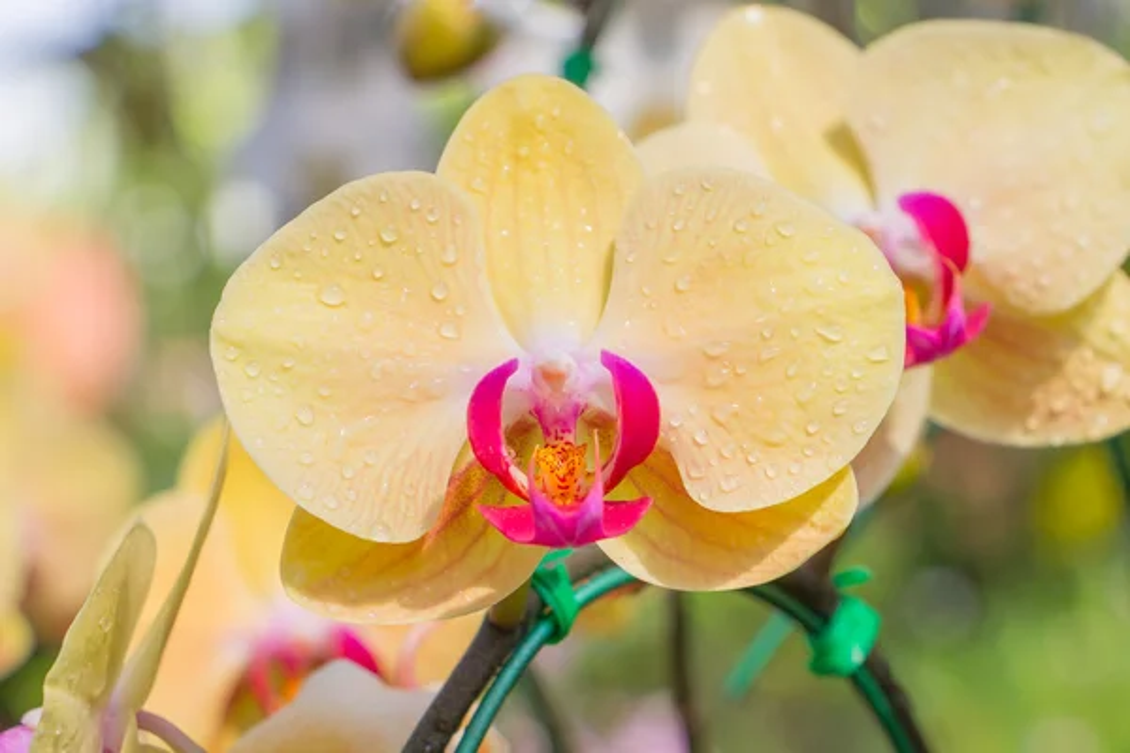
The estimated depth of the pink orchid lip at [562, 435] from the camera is 10.0 inches.
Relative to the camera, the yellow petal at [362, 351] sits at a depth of 9.9 inches.
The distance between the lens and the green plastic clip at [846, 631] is 10.8 inches.
